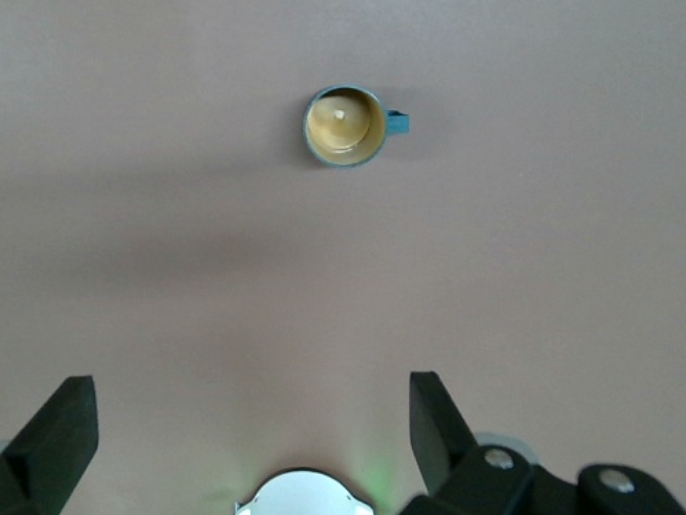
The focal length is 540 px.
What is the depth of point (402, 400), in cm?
68.6
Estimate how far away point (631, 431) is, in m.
0.68
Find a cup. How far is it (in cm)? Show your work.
Pixel: (347, 124)
Endpoints: (311, 151), (379, 100)
Span in the image = √((379 − 311)² + (151 − 100)²) = 85 px
Actual span ≈ 9.3 cm
Distance = focal length × actual span ÷ span in the image = 540 × 9.3 ÷ 85 = 59.1 cm
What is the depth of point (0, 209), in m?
0.65
